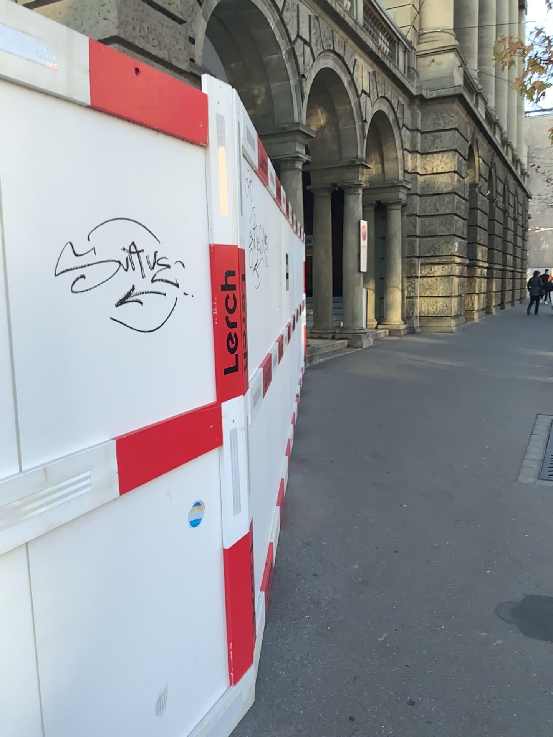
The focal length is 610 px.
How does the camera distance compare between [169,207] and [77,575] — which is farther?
[169,207]

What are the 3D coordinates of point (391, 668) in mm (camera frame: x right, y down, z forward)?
(452, 1195, 2389)

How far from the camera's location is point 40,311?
4.32 feet

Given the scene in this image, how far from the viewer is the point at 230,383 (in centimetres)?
205

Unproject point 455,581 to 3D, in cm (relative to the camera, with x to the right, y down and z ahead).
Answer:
(89, 110, 305)

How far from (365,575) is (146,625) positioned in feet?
5.51

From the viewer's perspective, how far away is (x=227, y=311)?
214cm

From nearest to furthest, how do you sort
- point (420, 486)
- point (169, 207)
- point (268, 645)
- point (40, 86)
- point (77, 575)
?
point (40, 86) < point (77, 575) < point (169, 207) < point (268, 645) < point (420, 486)

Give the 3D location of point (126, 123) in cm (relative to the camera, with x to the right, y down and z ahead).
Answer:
(-37, -59, 153)

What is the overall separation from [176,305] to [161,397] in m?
0.27

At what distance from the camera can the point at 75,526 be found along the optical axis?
1436 mm

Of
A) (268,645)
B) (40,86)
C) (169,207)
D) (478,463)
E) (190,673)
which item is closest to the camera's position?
(40,86)

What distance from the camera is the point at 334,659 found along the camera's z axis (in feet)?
8.03

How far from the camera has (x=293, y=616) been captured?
108 inches

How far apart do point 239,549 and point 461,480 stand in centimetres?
278

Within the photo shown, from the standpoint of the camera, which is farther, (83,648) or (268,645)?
(268,645)

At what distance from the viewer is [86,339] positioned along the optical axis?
145 centimetres

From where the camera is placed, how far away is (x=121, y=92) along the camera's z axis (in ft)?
4.91

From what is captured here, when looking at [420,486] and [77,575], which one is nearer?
[77,575]

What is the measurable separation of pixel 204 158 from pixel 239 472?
3.36ft

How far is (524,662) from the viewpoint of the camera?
2426mm

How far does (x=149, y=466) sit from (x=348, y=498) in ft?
8.91

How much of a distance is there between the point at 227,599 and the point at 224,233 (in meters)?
1.22
